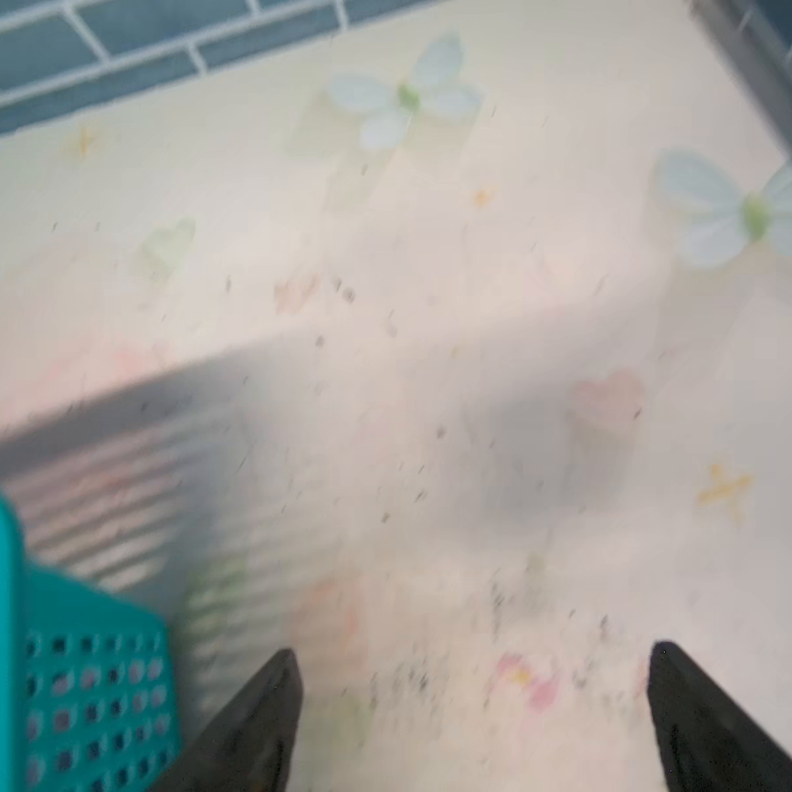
Suppose the butterfly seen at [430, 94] is centered in the frame; which way should the camera turn to center the faint pink printed heart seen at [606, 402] instead, left or right?
Answer: right
To line the faint pink printed heart up vertically with the butterfly in the picture, must the faint pink printed heart slide to the right?
Answer: no
If a waterline drawn on the image rose steadily from its bottom edge, which of the butterfly or the faint pink printed heart would it reach last?
Answer: the butterfly
If you convert top-origin pixel y to y-up coordinates using y' = height - y, which has the larger y', the butterfly or the faint pink printed heart?
Answer: the butterfly
